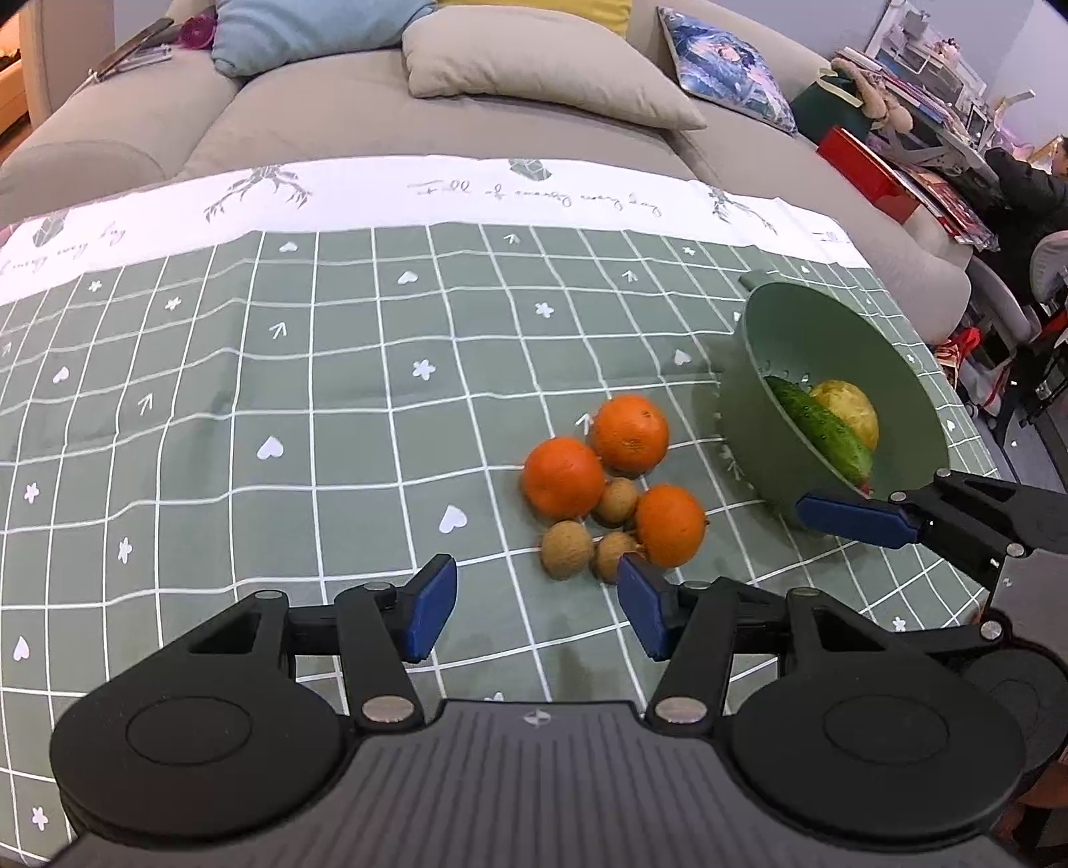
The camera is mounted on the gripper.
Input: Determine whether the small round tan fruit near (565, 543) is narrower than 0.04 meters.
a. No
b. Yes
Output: b.
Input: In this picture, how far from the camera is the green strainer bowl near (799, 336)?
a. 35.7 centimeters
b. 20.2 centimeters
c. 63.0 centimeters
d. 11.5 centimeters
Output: a.
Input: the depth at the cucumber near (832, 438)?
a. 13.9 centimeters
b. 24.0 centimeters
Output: b.
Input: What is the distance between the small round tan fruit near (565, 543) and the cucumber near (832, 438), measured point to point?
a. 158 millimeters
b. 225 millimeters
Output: a.
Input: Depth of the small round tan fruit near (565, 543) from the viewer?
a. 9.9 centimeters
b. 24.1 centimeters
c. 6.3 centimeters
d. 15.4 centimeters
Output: b.
